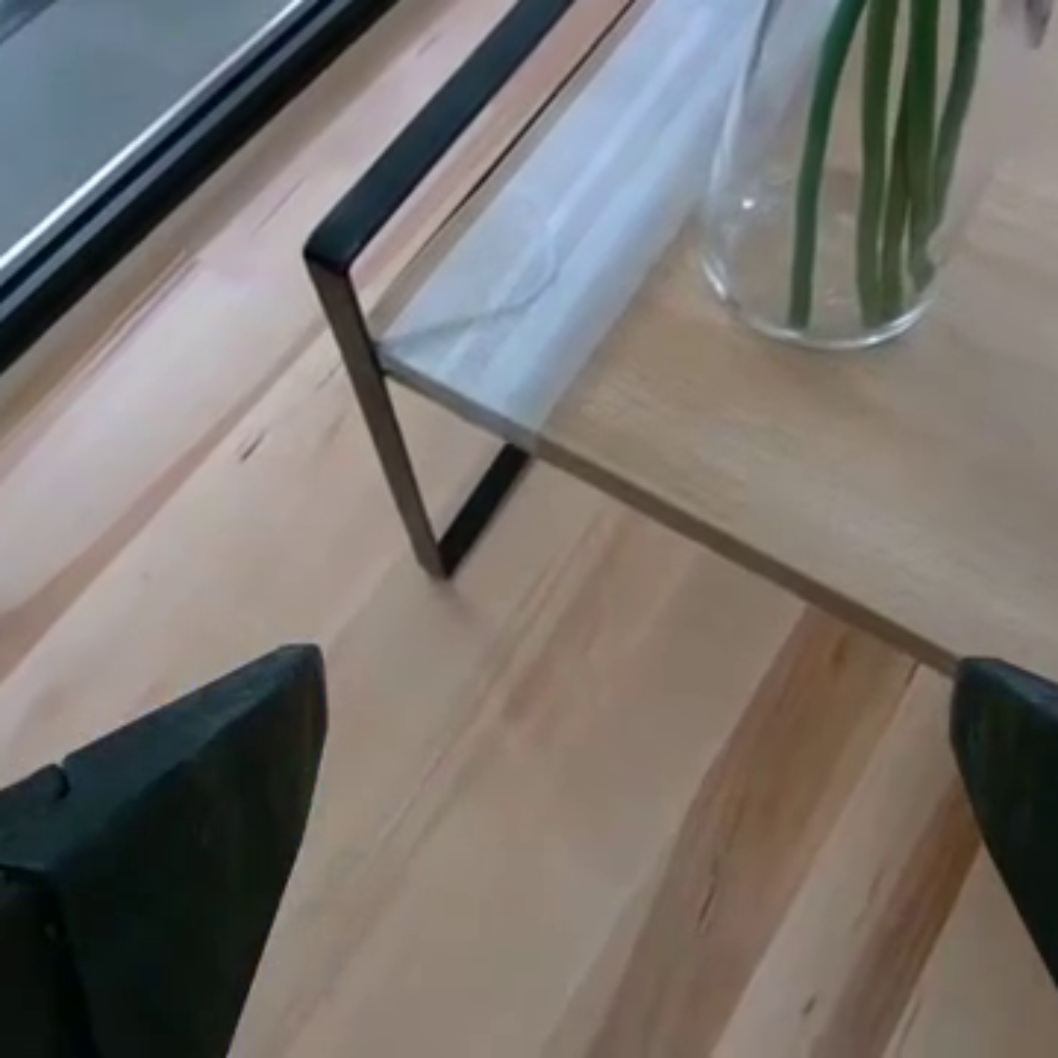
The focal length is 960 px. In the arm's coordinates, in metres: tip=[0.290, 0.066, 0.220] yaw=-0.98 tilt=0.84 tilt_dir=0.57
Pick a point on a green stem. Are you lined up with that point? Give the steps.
Green stem: pixel (833, 60)
Spot straight below the gripper: (587, 924)
Offset right in the image ~ 0.039 m
Offset up in the image ~ 0.123 m
Image right, in the arm's axes = (cos(yaw), sin(yaw)) = (cos(-0.98), sin(-0.98)) = (0.557, -0.830)
Image up, in the arm's axes = (-sin(yaw), cos(yaw)) = (0.830, 0.557)
Move = offset right * image right + offset up * image up = 0.039 * (0.557, -0.830) + 0.123 * (0.830, 0.557) = (0.124, 0.036) m
Goal = tip + move = (0.290, 0.066) + (0.124, 0.036) = (0.414, 0.102) m
Distance to move = sqrt(0.124**2 + 0.036**2) = 0.129 m
Lined up (within 0.02 m)? 0.129 >= 0.02, so no
